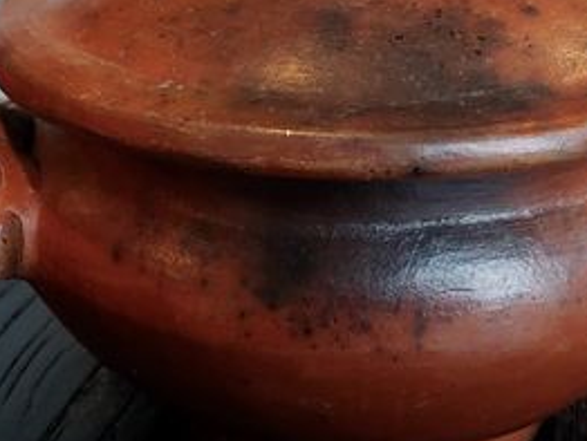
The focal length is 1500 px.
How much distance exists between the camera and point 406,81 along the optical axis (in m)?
0.43

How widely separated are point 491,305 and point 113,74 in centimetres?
13

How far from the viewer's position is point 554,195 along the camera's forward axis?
46 cm

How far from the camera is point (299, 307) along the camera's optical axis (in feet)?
1.48

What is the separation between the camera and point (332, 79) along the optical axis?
434mm

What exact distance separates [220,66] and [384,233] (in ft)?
0.23

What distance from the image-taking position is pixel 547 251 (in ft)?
1.50

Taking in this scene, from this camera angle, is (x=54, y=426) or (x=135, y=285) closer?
(x=135, y=285)

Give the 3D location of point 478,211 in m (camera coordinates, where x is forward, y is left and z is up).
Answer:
(0.45, -0.06, 0.00)

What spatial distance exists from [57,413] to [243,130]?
217 mm

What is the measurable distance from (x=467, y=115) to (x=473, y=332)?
7 cm

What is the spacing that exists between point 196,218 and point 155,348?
1.9 inches

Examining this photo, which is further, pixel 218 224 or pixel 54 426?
pixel 54 426

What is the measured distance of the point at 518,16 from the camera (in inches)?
17.9

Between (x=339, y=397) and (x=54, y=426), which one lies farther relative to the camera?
(x=54, y=426)

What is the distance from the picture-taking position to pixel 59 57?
0.46 metres

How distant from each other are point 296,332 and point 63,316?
10cm

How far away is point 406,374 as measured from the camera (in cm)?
46

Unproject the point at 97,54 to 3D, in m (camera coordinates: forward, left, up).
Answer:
(0.46, 0.06, 0.05)

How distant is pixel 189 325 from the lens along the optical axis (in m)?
0.46

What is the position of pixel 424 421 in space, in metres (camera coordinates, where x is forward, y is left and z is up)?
(0.48, -0.04, -0.06)
